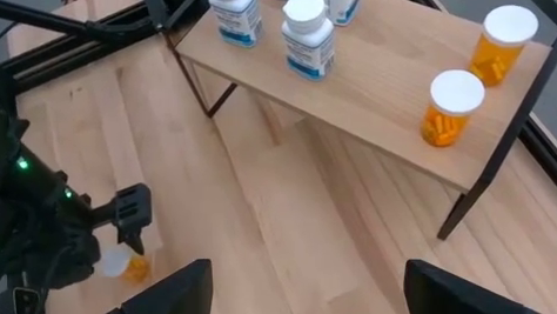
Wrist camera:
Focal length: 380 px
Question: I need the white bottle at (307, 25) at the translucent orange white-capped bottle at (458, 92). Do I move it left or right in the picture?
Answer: Right

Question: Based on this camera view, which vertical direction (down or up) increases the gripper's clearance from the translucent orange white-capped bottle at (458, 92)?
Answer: Down

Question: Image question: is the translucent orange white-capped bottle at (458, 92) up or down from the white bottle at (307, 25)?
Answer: Down

